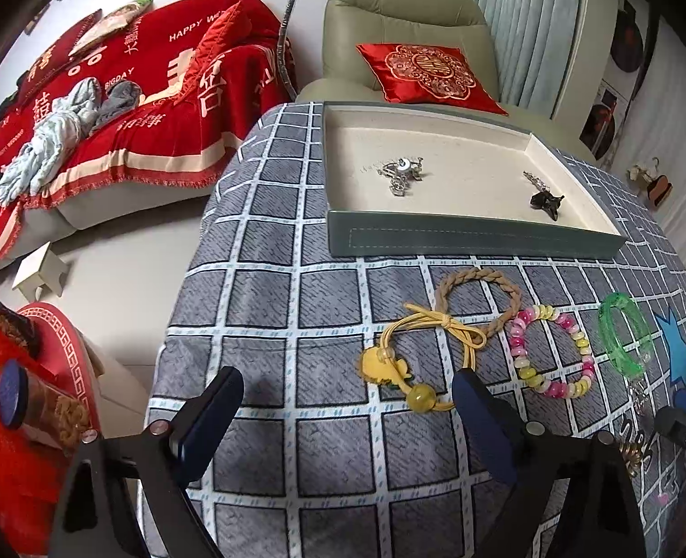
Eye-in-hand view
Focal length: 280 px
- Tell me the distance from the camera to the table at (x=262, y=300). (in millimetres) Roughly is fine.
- Approximately 150mm.
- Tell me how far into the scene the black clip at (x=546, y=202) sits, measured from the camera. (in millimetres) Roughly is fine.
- Approximately 211mm.
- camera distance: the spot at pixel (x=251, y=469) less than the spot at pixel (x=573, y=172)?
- Yes.
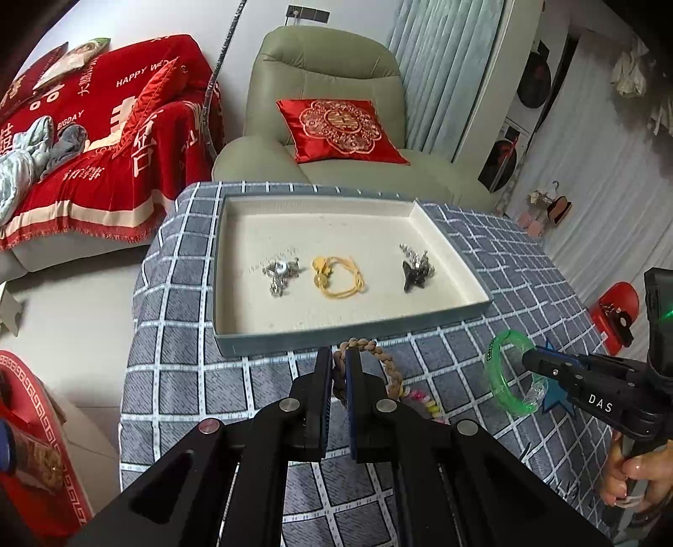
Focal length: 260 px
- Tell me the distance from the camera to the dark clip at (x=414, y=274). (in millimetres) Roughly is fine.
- Approximately 289mm.
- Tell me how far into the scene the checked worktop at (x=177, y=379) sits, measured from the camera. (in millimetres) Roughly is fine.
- Approximately 170mm.
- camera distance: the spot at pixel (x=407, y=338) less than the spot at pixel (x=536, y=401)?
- No.
